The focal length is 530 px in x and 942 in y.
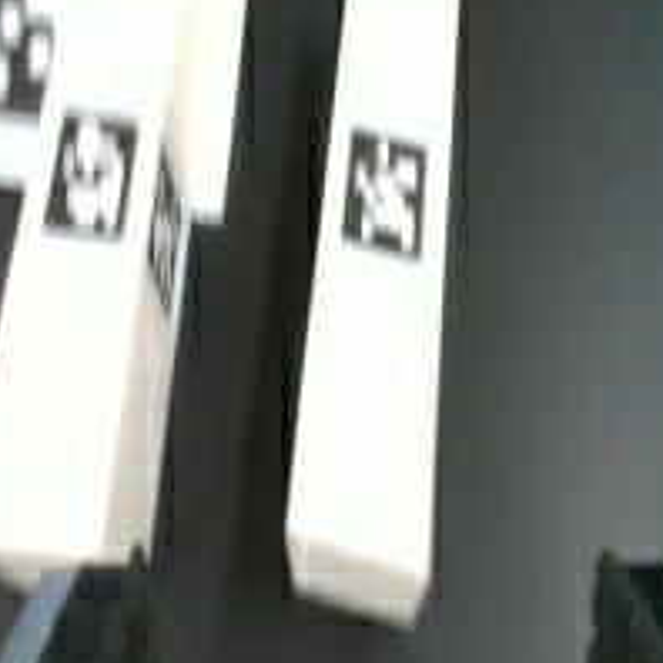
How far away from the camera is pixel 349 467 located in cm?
10.7

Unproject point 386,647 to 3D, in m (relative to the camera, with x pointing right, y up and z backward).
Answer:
(0.014, -0.045, -0.135)

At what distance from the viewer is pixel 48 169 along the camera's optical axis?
0.125 metres

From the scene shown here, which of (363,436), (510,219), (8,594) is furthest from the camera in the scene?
(510,219)

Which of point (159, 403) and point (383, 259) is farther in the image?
point (159, 403)

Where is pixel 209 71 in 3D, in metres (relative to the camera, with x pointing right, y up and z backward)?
(-0.038, 0.045, -0.164)

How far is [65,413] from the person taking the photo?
0.372 ft

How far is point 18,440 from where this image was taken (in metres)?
0.112

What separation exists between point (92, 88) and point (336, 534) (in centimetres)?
8.5

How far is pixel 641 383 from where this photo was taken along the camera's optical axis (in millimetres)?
152

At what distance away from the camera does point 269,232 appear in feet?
0.517

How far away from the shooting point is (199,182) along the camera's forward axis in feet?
0.516

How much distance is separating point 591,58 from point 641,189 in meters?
0.029

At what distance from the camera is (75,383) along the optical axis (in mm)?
115

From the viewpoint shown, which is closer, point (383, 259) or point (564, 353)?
point (383, 259)

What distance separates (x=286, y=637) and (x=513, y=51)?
0.125 metres

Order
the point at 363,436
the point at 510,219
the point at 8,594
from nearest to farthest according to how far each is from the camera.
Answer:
the point at 363,436, the point at 8,594, the point at 510,219

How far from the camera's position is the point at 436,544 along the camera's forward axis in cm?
14.1

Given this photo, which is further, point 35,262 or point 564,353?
point 564,353

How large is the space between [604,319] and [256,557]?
0.107m

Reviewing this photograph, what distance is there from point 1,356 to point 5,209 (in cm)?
5.4

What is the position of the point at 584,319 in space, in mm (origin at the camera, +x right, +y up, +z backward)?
(74, 2, -155)

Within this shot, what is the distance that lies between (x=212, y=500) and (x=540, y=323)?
0.098 m
